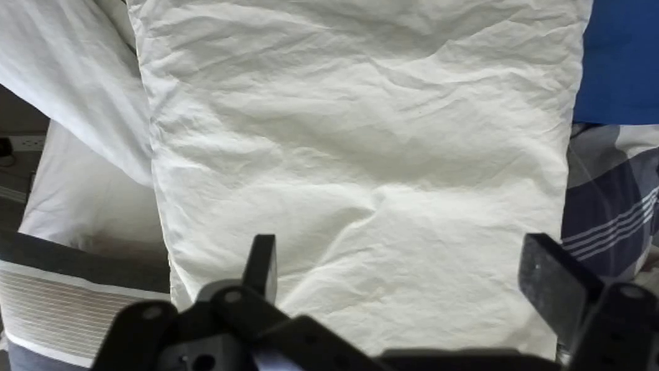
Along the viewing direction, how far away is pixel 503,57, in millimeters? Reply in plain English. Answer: Maybe 410mm.
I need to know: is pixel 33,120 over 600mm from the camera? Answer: yes
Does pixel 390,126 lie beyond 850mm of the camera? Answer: no
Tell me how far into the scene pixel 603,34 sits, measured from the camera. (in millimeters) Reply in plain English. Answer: About 455mm from the camera.
